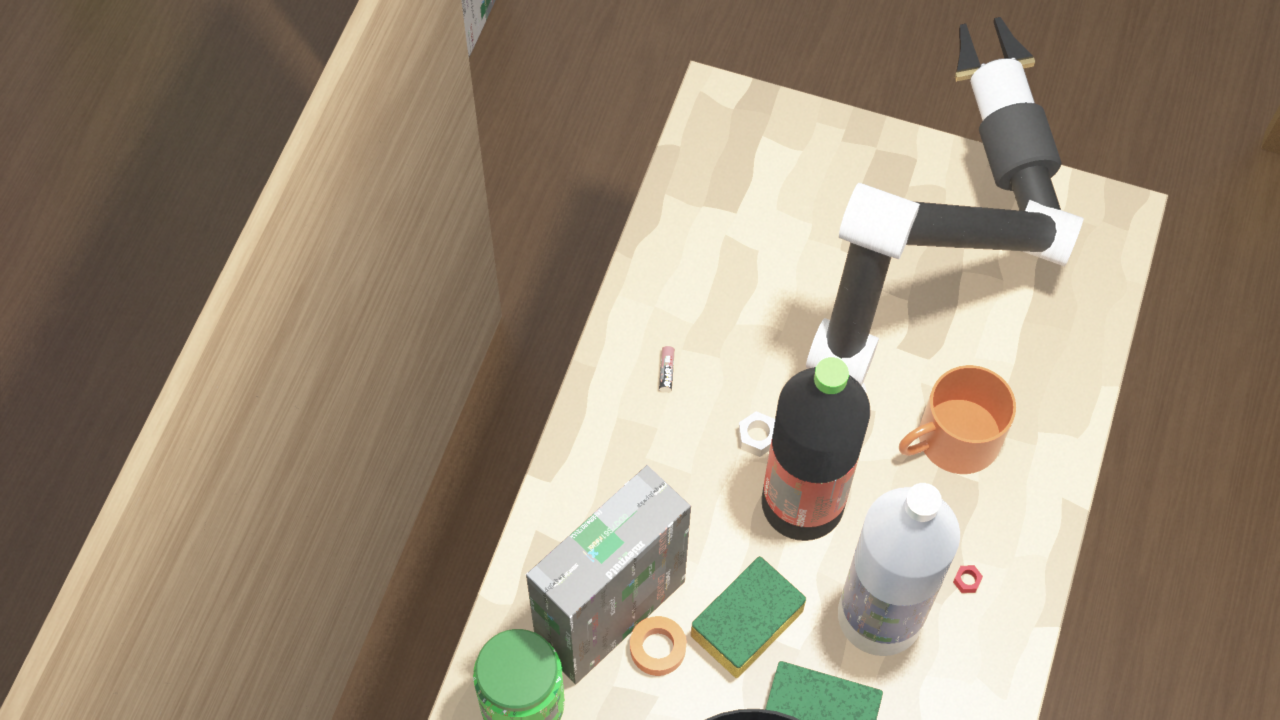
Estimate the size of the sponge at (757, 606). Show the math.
Real size ≈ 10.8 cm
Edge pixels: (710, 654), (785, 579)
Size in pixels = sqrt((785 - 710)^2 + (654 - 579)^2) = 106 px
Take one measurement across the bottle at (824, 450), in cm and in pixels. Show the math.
Real size ≈ 8.4 cm
Edge pixels: (772, 437), (858, 459)
Size in pixels = sqrt((858 - 772)^2 + (459 - 437)^2) = 89 px
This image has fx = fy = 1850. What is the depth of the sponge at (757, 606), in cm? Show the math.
Distance from the camera = focal length * real size / size in pixels = 1850 * 10.8 / 106 = 188.5 cm
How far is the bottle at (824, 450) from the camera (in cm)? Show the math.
Distance from the camera = focal length * real size / size in pixels = 1850 * 8.4 / 89 = 174.6 cm
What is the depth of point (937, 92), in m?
3.217
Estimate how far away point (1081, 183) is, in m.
2.132
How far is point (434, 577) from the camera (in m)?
2.813
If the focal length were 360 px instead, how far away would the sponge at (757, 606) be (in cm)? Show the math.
Distance from the camera = focal length * real size / size in pixels = 360 * 10.8 / 106 = 36.7 cm
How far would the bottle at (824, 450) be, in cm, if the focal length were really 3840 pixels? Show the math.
Distance from the camera = focal length * real size / size in pixels = 3840 * 8.4 / 89 = 362.4 cm
